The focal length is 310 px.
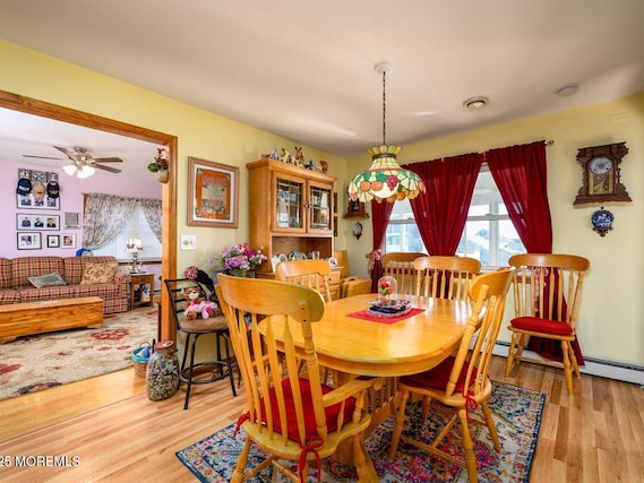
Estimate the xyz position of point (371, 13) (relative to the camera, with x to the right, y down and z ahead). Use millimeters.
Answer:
(268, -1213, 1622)

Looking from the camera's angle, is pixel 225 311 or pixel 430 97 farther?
pixel 430 97

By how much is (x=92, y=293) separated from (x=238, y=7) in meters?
4.84

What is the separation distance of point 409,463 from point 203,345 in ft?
6.56

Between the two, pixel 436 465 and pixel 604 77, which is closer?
pixel 436 465

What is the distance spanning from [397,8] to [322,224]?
233cm

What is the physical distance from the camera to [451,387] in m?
1.34

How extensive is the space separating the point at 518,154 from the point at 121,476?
380 centimetres

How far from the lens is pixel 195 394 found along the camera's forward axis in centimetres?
240

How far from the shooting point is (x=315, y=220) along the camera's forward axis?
357cm

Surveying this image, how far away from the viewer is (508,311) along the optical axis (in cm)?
307

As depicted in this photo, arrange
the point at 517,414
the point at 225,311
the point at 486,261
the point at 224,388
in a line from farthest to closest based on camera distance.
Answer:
the point at 486,261, the point at 224,388, the point at 517,414, the point at 225,311

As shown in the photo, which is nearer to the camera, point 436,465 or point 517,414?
point 436,465

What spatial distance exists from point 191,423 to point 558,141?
3782 mm

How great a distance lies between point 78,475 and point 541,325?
311 centimetres

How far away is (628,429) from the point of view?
1.80m

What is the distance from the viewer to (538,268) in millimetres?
2802

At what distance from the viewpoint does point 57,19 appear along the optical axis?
1727mm

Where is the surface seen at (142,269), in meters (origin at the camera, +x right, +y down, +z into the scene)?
(-3.50, 0.55, 6.12)

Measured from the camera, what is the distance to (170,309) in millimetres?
2648

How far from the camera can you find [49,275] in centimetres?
485

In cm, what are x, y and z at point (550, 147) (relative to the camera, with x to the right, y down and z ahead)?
(217, -89, 284)

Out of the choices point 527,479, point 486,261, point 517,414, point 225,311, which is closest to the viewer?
point 225,311
